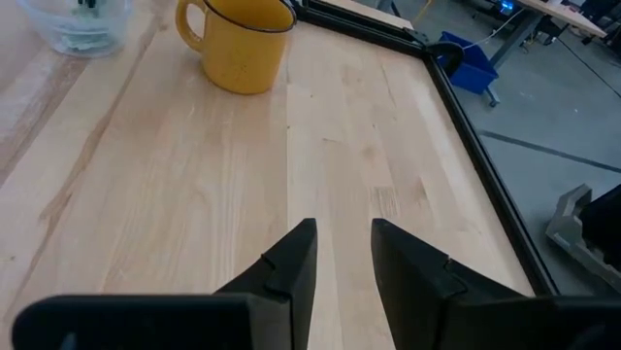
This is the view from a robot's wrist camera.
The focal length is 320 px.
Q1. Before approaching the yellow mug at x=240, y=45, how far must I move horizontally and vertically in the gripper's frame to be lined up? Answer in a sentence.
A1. To line the gripper up with the yellow mug at x=240, y=45 in its own frame, it should move 3.6 in to the left and 2.8 in up.

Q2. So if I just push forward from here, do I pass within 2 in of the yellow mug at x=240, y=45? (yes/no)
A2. No.

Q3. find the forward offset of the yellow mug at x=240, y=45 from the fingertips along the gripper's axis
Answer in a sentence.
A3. Measured along the approach axis, the fingertips are short of the yellow mug at x=240, y=45 by 11.1 in.

